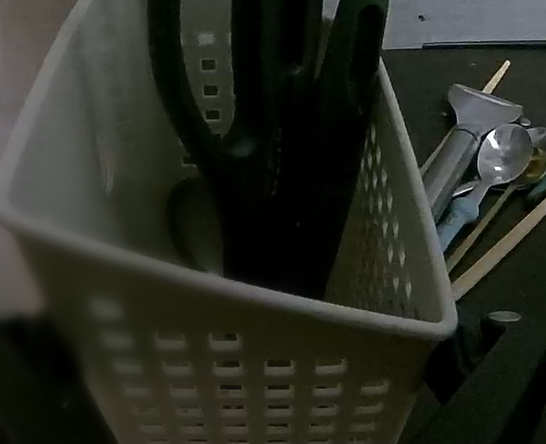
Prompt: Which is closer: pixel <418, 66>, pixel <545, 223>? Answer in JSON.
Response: {"answer": "pixel <545, 223>"}

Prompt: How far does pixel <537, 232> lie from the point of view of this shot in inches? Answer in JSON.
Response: {"answer_in": 12.2}

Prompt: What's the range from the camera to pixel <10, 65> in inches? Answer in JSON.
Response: {"answer_in": 17.0}

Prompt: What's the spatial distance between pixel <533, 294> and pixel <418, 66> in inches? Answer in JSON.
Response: {"answer_in": 8.2}

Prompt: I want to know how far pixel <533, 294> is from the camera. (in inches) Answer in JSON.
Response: {"answer_in": 11.1}

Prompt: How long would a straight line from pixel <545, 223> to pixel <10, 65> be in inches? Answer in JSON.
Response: {"answer_in": 15.3}

